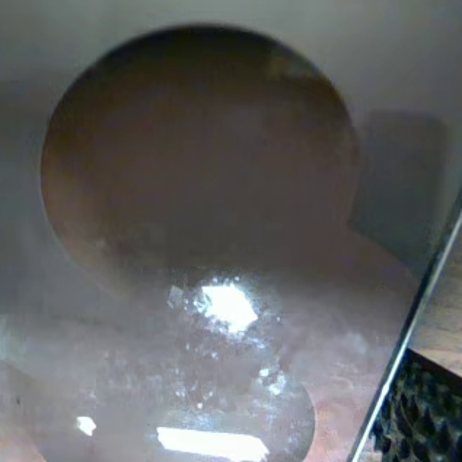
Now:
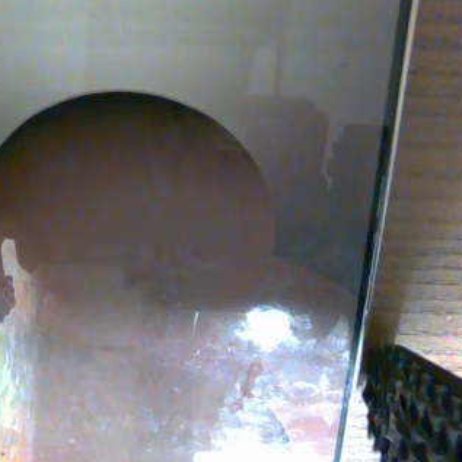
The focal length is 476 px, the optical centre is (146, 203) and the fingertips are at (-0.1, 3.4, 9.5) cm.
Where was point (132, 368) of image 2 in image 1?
[173, 328]
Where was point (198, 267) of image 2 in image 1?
[264, 229]
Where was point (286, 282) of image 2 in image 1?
[352, 255]
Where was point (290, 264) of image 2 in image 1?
[361, 236]
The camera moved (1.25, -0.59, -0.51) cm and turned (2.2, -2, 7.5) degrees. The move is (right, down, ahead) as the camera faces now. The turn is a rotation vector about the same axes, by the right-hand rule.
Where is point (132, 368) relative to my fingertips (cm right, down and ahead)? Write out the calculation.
Match in image 1: (173, 328)
Lens distortion: small
Corrected for the turn = (173, 328) rotated by (-2.2, 2, -7.5) degrees = (208, 342)
Disparity in x = 208 − 132 = 76 px
Pixels from centre = 208 − 146 = 62 px
Depth = (focal length × move right − pixels from centre × move ahead) ÷ disparity = (476 × 1.25 − 62 × (-0.51)) ÷ 76 = (595 − (-31.62)) ÷ 76 = 626.62 ÷ 76 = 8.2 cm
Right of the camera = (x − centre x) × depth ÷ focal length = (132 − 146) × 8.2 ÷ 476 = -0.2 cm
Down from the camera = (y − centre y) × depth ÷ focal length = (368 − 203) × 8.2 ÷ 476 = 2.8 cm
Offset = (right, down, depth) − fingertips = (-0.2, 2.8, 8.2) − (-0.1, 3.4, 9.5) = (-0.1, -0.6, -1.3) cm
Between the fingers? maybe
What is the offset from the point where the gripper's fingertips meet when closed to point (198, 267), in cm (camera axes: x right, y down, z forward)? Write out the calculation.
Match in image 1: (264, 229)
Lens distortion: small
Corrected for the turn = (264, 229) rotated by (-2.2, 2, -7.5) degrees = (286, 231)
Disparity in x = 286 − 198 = 88 px
Pixels from centre = 286 − 146 = 140 px
Depth = (focal length × move right − pixels from centre × move ahead) ÷ disparity = (476 × 1.25 − 140 × (-0.51)) ÷ 88 = (595 − (-71.4)) ÷ 88 = 666.4 ÷ 88 = 7.6 cm
Right of the camera = (x − centre x) × depth ÷ focal length = (198 − 146) × 7.6 ÷ 476 = 0.8 cm
Down from the camera = (y − centre y) × depth ÷ focal length = (267 − 203) × 7.6 ÷ 476 = 1.0 cm
Offset = (right, down, depth) − fingertips = (0.8, 1.0, 7.6) − (-0.1, 3.4, 9.5) = (0.9, -2.4, -1.9) cm
Between the fingers? no
